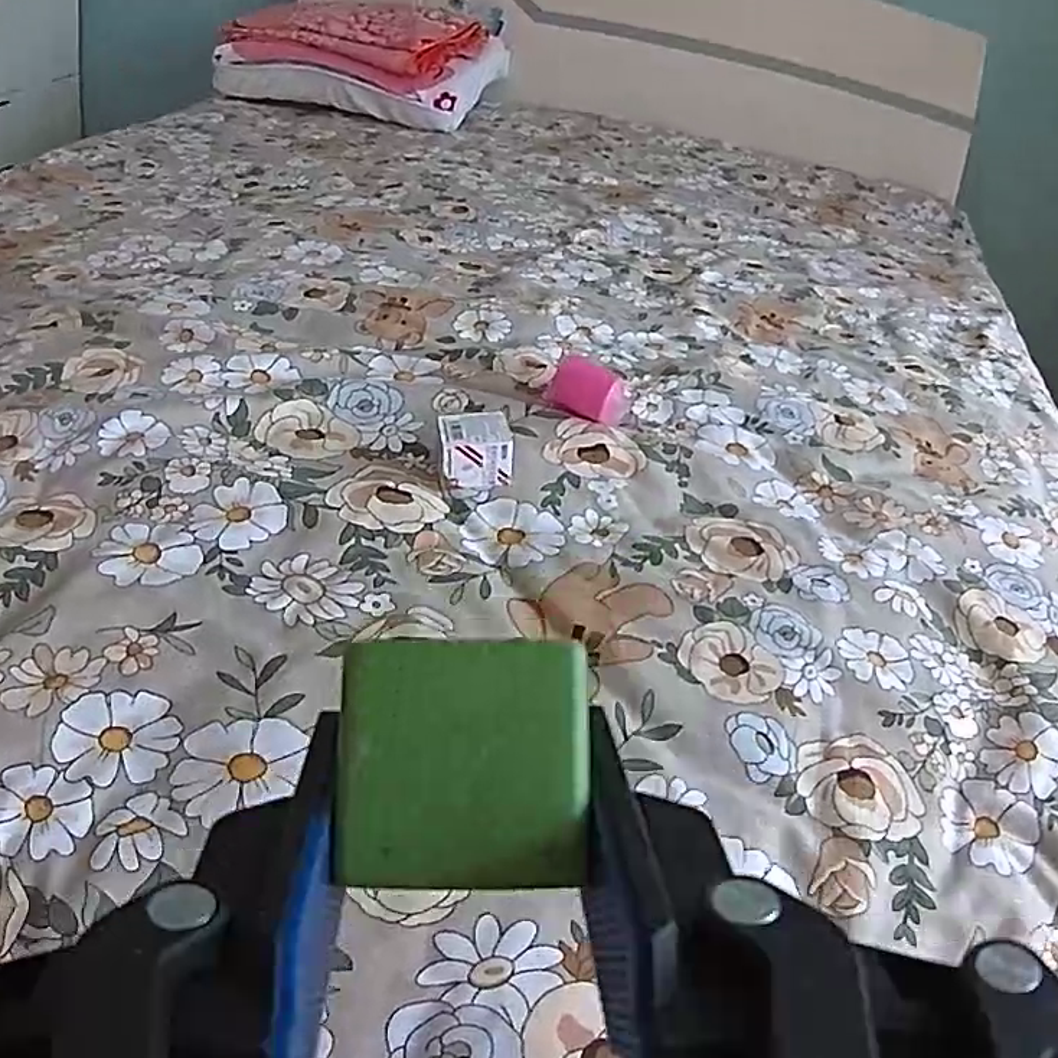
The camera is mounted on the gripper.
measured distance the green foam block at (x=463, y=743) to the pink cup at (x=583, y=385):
70 cm
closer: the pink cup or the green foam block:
the green foam block
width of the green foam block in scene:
3 cm
